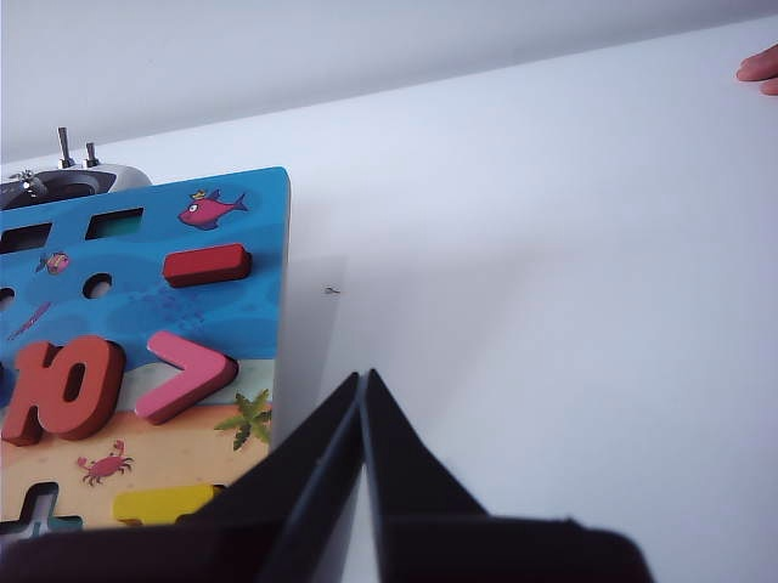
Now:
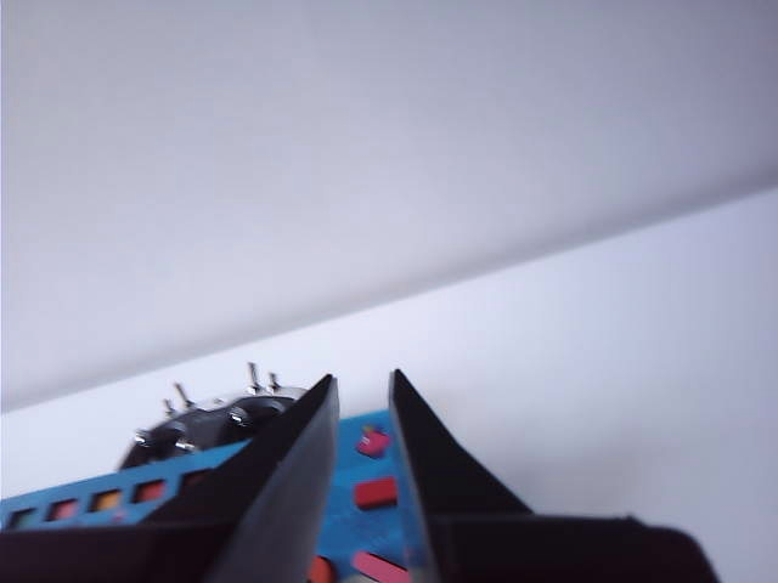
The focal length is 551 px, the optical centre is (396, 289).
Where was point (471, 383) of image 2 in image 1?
[356, 188]
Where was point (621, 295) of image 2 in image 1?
[545, 112]
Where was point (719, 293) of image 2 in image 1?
[653, 114]
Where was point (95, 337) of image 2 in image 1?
out of view
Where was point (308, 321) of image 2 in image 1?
[173, 123]
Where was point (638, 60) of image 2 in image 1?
out of view
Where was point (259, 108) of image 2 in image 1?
out of view
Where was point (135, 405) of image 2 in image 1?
out of view
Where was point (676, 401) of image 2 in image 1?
[590, 212]
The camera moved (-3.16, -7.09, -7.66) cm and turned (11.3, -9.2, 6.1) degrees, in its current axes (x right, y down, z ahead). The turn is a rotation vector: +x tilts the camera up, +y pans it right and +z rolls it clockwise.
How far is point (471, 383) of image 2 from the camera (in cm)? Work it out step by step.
Same point in image 1: (356, 188)
Lens distortion: small
With the camera's turn undone = (356, 188) rotated by (-11.3, 9.2, -6.1) degrees = (440, 298)
Parallax in y = 298 - 383 = -85 px
Pixels from centre = 298 - 289 = 9 px
Depth = (focal length * move down - pixels from centre * move ahead) / parallax = (551 * (-7.09) - 9 * (-7.66)) / (-85) = (-3906.59 - (-68.94)) / (-85) = -3837.65 / (-85) = 45.1 cm
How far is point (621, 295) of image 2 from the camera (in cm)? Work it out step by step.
Same point in image 1: (545, 112)
Lens distortion: small
With the camera's turn undone = (545, 112) rotated by (-11.3, 9.2, -6.1) degrees = (621, 200)
Parallax in y = 200 - 295 = -95 px
Pixels from centre = 200 - 289 = -89 px
Depth = (focal length * move down - pixels from centre * move ahead) / parallax = (551 * (-7.09) - (-89) * (-7.66)) / (-95) = (-3906.59 - 681.74) / (-95) = -4588.33 / (-95) = 48.3 cm
